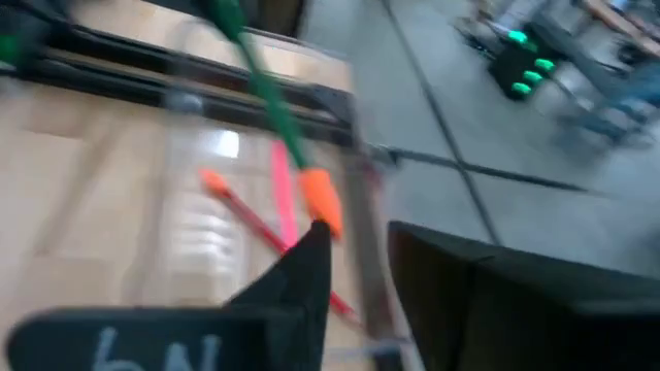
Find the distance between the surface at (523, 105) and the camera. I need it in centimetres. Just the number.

305.2

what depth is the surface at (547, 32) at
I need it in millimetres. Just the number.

2877

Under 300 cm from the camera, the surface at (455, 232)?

Yes.

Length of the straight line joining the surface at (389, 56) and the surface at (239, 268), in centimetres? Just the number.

265.7

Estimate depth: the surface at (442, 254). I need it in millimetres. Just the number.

73

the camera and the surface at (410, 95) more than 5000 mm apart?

No.

